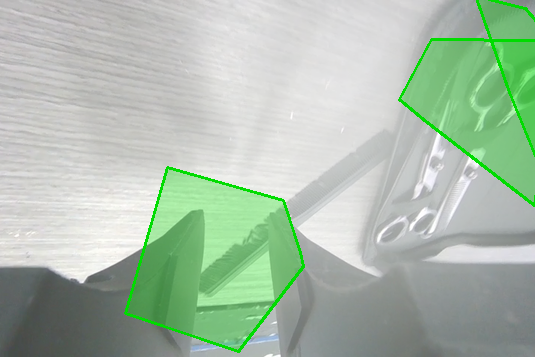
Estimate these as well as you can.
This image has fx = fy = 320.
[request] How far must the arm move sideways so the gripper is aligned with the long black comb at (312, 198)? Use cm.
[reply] 5.0 centimeters right
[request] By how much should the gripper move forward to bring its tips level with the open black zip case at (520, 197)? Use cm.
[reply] 7.5 centimeters
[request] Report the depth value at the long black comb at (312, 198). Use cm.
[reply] 21.0 centimeters
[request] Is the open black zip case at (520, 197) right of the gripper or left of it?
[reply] right
